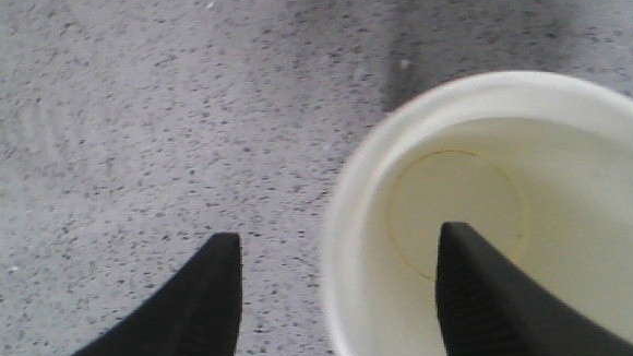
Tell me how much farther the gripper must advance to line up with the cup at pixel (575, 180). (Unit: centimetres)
Approximately 4.3 cm
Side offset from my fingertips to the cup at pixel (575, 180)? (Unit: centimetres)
Right 7.2 cm
